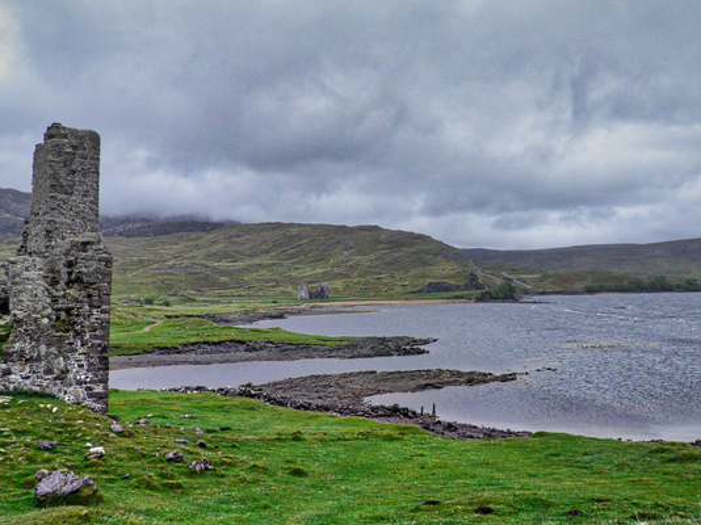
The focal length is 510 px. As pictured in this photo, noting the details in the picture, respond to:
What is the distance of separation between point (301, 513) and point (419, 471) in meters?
11.4

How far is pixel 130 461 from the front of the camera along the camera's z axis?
21110 mm

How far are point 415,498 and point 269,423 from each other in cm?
2357

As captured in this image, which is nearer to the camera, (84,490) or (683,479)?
(84,490)

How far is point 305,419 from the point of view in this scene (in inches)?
1939

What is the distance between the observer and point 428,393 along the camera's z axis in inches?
2877

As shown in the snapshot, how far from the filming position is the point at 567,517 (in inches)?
786

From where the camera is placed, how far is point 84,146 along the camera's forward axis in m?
28.2

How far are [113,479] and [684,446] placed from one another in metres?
38.3

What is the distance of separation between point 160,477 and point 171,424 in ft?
50.9

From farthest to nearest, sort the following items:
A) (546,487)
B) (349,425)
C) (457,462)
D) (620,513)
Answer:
(349,425) > (457,462) > (546,487) > (620,513)

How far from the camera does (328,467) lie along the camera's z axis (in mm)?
29489

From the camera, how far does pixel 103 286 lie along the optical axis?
2677 cm

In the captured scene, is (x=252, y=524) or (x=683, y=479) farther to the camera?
(x=683, y=479)

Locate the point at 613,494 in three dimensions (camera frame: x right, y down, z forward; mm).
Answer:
(12237, 10844, 23997)

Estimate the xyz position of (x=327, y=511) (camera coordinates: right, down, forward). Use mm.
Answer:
(-983, 10292, 20830)

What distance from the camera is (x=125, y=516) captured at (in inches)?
598

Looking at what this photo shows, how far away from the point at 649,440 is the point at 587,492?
31548 millimetres

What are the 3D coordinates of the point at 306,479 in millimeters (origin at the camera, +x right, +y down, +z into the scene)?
(-2322, 11293, 26129)

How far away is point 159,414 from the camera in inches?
1609

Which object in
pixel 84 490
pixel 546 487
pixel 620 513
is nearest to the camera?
pixel 84 490

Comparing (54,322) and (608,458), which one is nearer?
(54,322)

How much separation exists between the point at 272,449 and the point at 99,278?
49.3 ft
